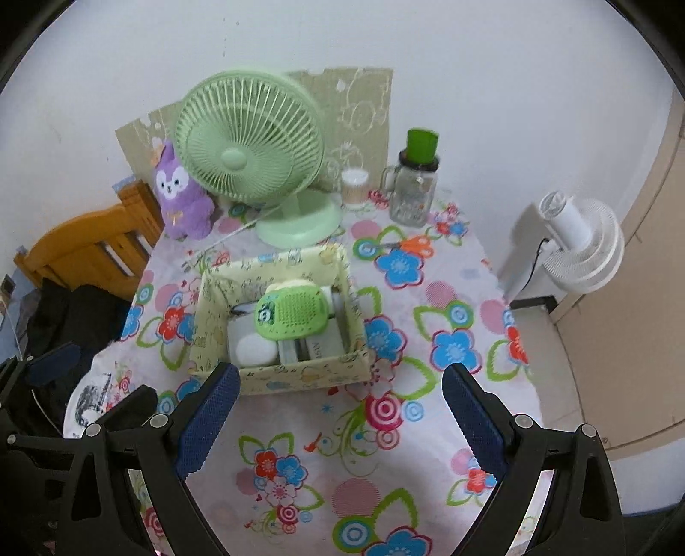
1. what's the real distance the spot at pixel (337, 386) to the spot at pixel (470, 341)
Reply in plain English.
The segment joining the spot at pixel (337, 386) and the spot at pixel (470, 341) has a length of 204mm.
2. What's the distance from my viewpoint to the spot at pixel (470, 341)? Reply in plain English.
The depth of the spot at pixel (470, 341) is 353mm.
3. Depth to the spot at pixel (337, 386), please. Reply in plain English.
The spot at pixel (337, 386) is at a depth of 329mm.
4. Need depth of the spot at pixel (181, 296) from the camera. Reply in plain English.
From the viewpoint of this photo, the spot at pixel (181, 296) is 424mm away.
